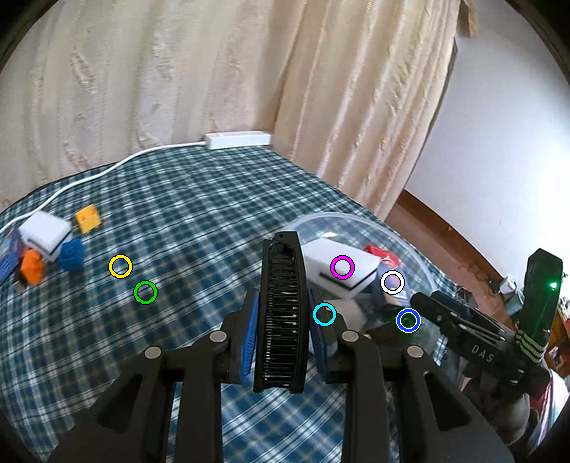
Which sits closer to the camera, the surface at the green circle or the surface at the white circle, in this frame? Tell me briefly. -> The surface at the green circle, I think.
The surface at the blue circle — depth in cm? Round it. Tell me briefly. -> 20 centimeters, roughly.
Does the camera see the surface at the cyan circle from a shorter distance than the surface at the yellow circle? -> yes
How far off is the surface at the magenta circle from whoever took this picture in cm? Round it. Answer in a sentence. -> That's 21 centimeters.
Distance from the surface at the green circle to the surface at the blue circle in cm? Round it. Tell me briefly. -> About 28 centimeters, straight-line.
